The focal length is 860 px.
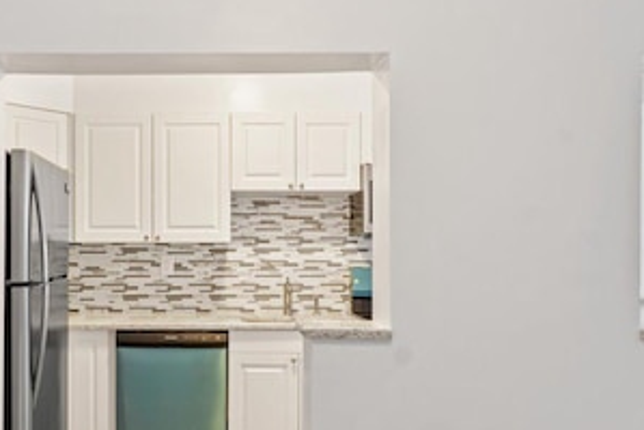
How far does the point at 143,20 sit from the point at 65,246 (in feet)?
4.97

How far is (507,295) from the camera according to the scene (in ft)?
9.25

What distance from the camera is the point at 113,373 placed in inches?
182

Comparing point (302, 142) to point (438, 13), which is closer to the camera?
point (438, 13)

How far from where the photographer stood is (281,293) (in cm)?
534

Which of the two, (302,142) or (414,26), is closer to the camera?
(414,26)

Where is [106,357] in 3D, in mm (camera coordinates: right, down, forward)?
(-1185, 790, 4606)

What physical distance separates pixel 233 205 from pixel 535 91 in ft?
9.14

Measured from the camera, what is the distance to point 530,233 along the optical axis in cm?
284

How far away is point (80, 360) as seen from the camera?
4585 mm

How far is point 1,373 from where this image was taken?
283 centimetres

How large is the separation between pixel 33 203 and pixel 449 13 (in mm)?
1567

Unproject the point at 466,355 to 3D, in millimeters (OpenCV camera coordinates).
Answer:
(449, 449, 2790)

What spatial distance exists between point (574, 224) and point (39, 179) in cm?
187

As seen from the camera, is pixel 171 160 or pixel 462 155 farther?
pixel 171 160

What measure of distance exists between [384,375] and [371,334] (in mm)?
139

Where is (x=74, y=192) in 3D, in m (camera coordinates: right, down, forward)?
(-1.45, -0.13, 4.91)

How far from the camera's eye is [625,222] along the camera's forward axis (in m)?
2.86

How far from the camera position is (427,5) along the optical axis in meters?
2.83

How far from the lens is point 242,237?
17.5 feet

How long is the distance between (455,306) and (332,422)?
0.53 meters
